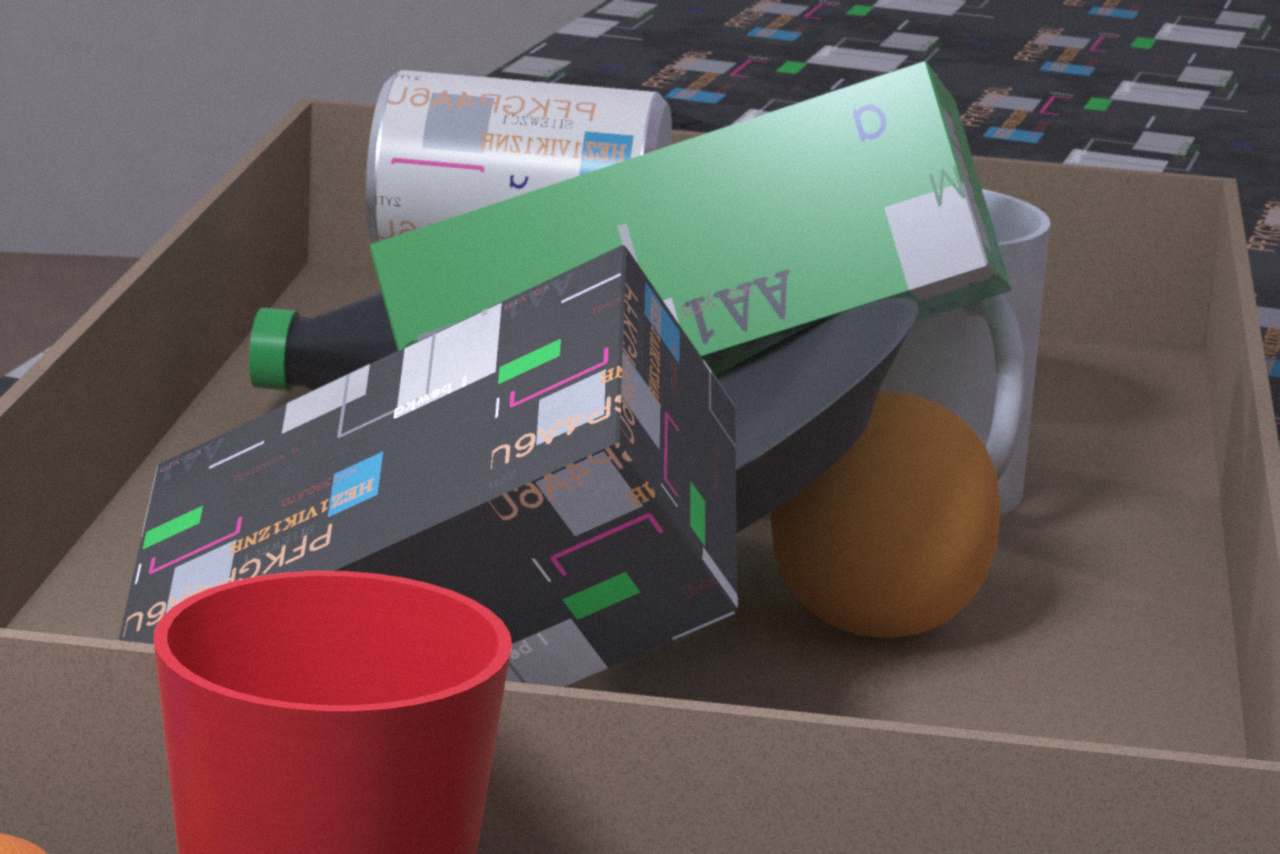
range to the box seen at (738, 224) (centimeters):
108
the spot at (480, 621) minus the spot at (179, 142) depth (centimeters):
-273
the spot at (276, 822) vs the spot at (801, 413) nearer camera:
spot at (276, 822)
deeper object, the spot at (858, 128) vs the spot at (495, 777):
spot at (858, 128)
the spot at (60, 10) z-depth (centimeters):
346
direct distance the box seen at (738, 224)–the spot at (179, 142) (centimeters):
250
